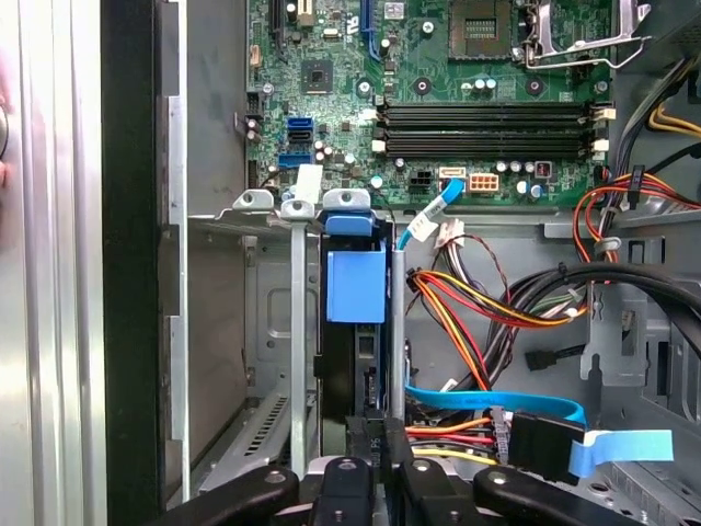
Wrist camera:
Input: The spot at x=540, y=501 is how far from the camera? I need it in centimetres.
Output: 9.1 cm or so.
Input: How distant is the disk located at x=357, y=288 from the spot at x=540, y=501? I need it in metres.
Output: About 0.088 m, straight-line.
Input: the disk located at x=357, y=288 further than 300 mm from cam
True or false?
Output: false
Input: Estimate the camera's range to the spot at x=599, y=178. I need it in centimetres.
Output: I'd estimate 28.1 cm.
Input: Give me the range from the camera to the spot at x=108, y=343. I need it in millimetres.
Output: Depth: 147 mm.
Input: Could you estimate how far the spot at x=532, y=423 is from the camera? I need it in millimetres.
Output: The camera is 105 mm from the spot at x=532, y=423.
